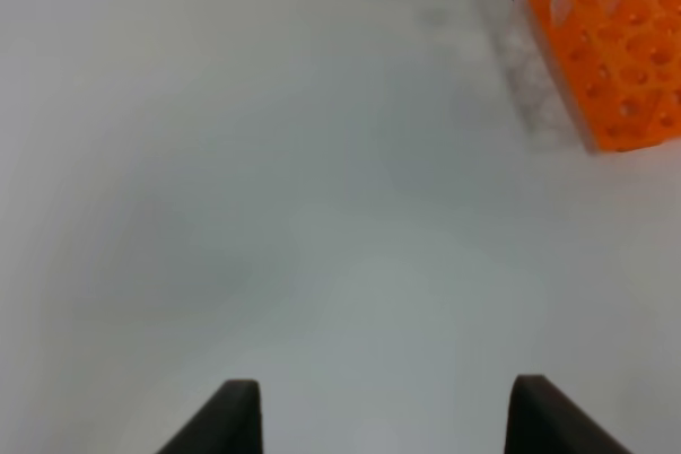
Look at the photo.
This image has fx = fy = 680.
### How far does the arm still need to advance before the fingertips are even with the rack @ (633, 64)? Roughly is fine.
Roughly 30 centimetres

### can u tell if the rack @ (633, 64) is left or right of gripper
Right

